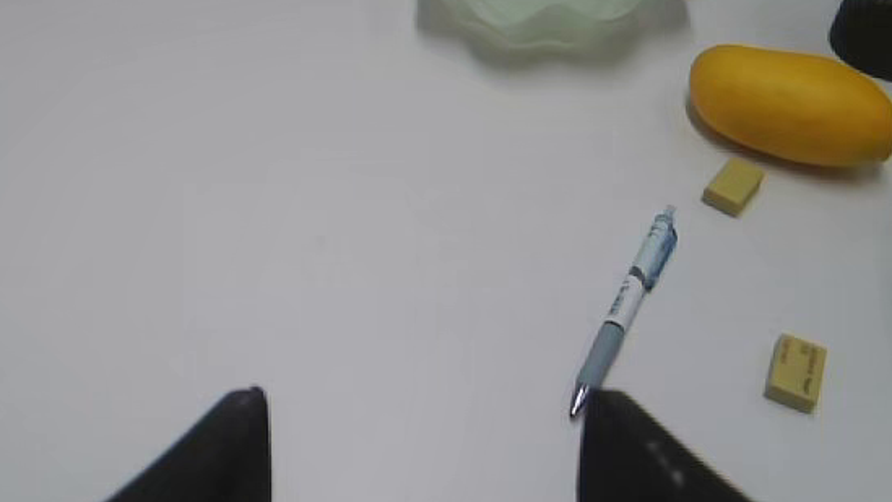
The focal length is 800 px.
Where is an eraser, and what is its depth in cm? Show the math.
Pixel: (796, 371)
Edges: (789, 406), (803, 340)
Size in pixels = sqrt((803 - 789)**2 + (406 - 340)**2) = 67 px
Real size ~ 3.4 cm
Depth = focal length * real size / size in pixels = 800 * 3.4 / 67 = 40.6 cm
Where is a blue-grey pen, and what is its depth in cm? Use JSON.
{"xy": [662, 238], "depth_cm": 44.1}
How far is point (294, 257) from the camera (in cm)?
45.0
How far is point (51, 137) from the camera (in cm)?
52.1
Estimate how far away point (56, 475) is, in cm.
37.1
